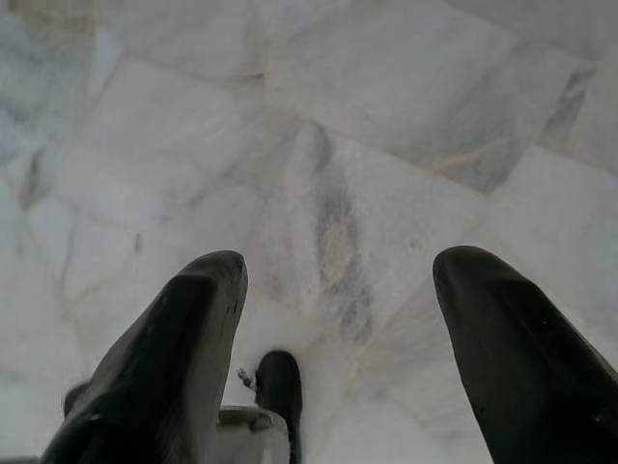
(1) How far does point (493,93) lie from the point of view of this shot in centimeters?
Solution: The camera is 71.3 cm from point (493,93).
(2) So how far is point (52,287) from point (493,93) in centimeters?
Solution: About 86.6 cm, straight-line.
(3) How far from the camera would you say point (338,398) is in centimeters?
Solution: It's 63.4 cm away.
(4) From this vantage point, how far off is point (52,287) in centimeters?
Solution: Point (52,287) sits about 68.0 cm away.
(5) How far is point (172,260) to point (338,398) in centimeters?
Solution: Roughly 36.5 cm in a straight line.
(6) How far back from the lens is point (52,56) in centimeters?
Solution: Estimated at 78.3 cm.
